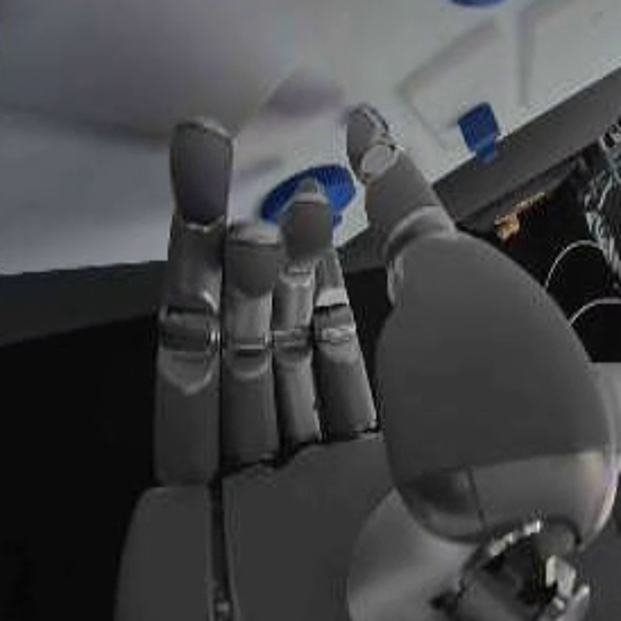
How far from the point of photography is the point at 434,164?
0.222m

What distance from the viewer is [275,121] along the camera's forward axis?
0.113m

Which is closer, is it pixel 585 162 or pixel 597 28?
pixel 597 28

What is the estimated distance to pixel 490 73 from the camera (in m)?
0.110

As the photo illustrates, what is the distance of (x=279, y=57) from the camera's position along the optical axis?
3.33 inches

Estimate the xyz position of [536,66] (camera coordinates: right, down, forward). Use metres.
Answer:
(0.119, -0.106, 0.111)

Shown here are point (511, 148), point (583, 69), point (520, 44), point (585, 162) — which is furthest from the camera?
point (585, 162)

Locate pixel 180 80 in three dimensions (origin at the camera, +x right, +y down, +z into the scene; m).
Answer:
(-0.042, -0.053, 0.078)

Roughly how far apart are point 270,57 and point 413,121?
0.097 m

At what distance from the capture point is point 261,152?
0.130m

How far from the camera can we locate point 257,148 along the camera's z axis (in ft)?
0.411

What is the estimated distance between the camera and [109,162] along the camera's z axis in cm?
9.6

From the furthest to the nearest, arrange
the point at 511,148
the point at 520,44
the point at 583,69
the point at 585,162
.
the point at 585,162 > the point at 511,148 > the point at 583,69 > the point at 520,44

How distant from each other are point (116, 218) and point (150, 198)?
0.066ft

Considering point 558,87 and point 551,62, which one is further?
point 558,87

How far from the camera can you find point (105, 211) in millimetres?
119

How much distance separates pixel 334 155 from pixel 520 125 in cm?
19.0

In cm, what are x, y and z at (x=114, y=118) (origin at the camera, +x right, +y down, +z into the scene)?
(-6.5, -4.5, 8.0)

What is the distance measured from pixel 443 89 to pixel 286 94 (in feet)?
0.236

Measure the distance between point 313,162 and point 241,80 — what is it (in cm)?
7.1

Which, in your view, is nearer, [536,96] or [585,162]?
[536,96]

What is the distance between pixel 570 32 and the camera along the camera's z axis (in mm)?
85

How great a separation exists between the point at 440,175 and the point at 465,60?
0.576 feet
